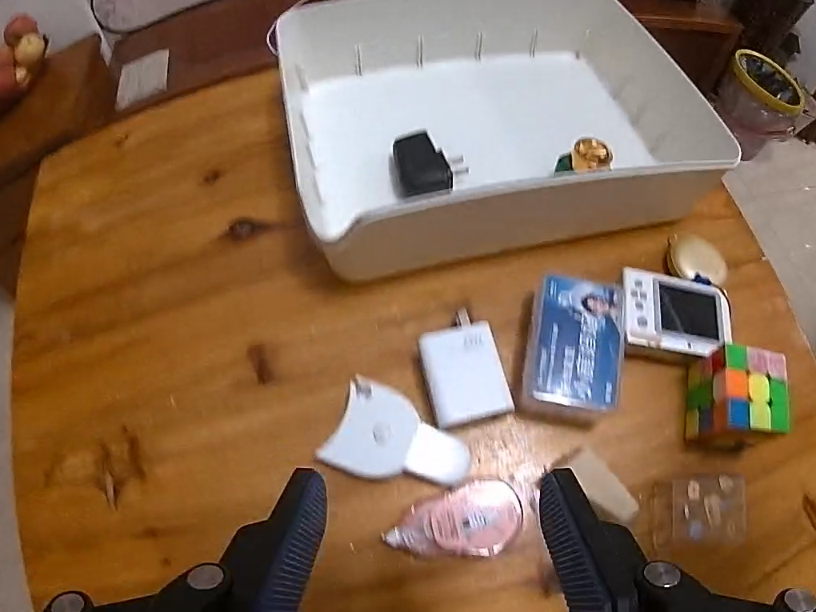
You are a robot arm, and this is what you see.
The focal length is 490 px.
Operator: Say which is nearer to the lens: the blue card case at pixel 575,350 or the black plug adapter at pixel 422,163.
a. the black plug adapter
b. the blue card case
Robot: b
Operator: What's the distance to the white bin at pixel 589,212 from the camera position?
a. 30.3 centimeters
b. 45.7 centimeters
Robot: a
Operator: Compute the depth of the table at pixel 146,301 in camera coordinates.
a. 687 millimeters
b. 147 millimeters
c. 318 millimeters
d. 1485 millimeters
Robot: c
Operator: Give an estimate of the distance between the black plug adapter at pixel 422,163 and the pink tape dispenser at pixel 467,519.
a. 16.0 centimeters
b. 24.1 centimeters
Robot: b
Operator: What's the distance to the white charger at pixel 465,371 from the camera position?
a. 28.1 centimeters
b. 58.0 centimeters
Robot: a
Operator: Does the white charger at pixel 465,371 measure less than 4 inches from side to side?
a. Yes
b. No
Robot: a
